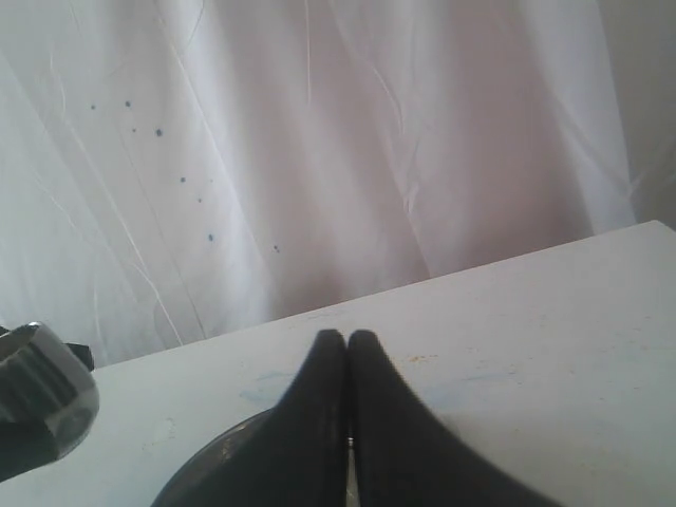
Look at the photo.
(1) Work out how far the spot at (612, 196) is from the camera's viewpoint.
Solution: 739 mm
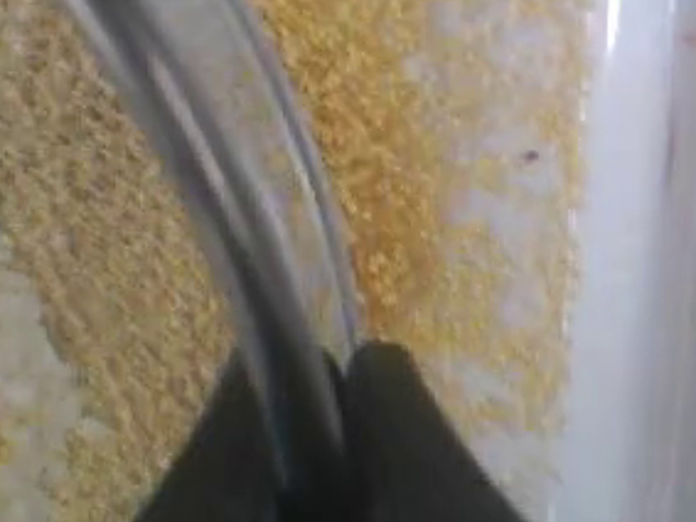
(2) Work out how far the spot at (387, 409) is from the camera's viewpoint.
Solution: 103 mm
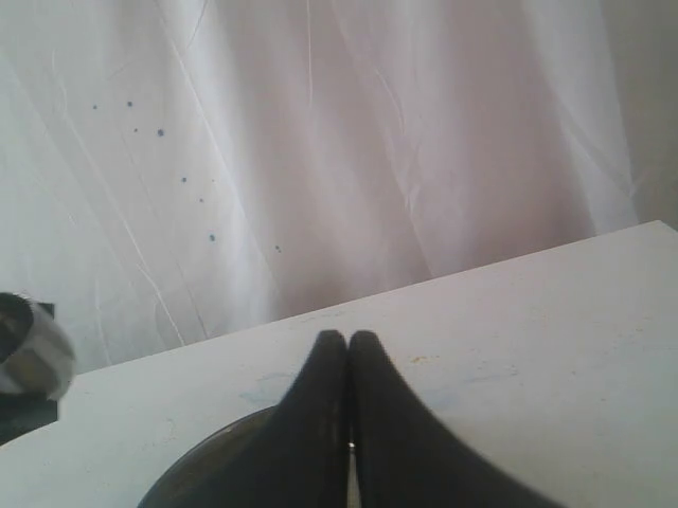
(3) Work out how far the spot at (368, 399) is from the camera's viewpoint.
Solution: 86 mm
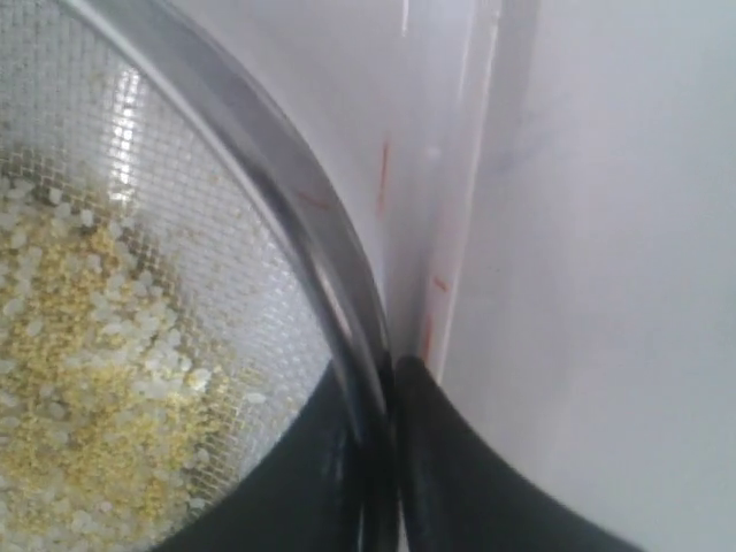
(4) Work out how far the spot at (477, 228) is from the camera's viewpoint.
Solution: 120 mm
